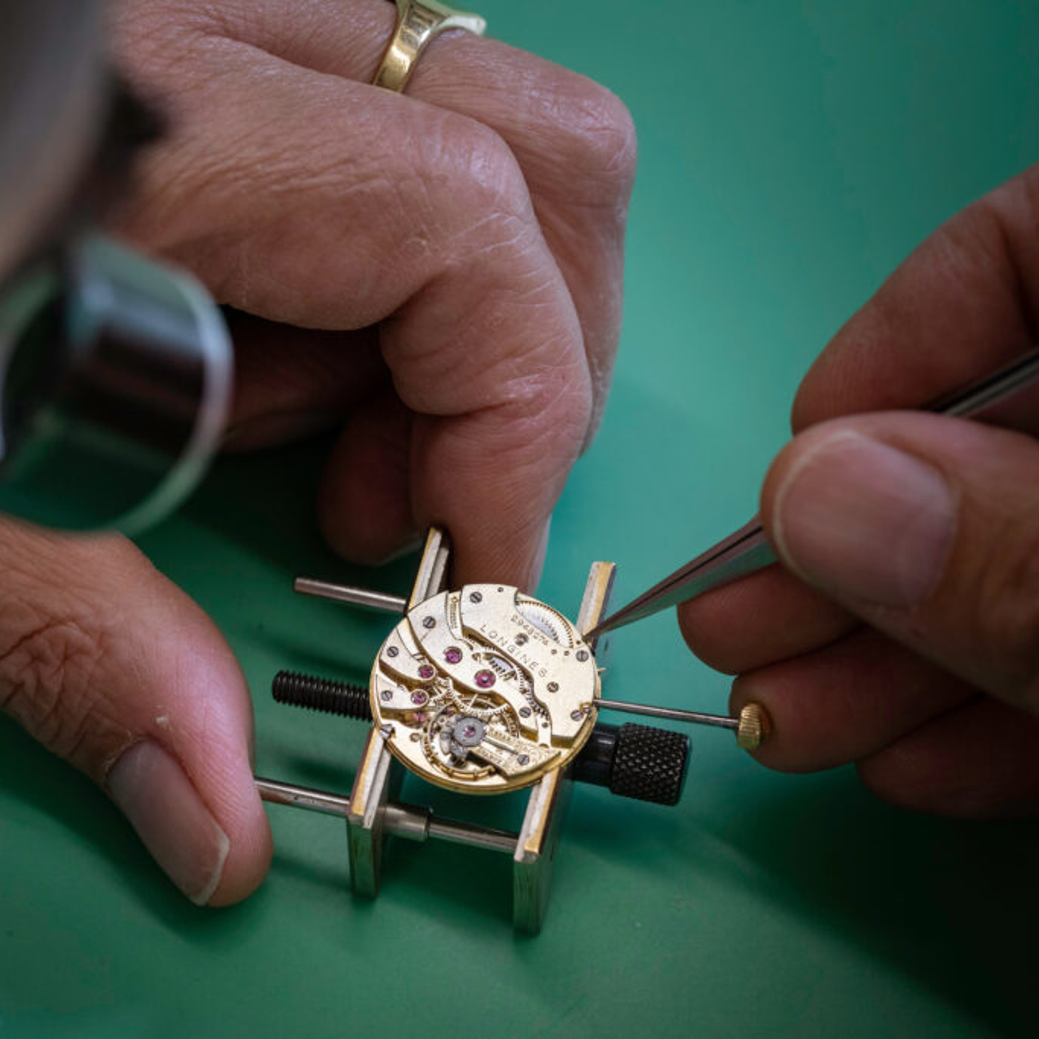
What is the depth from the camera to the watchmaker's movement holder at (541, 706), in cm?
50.3
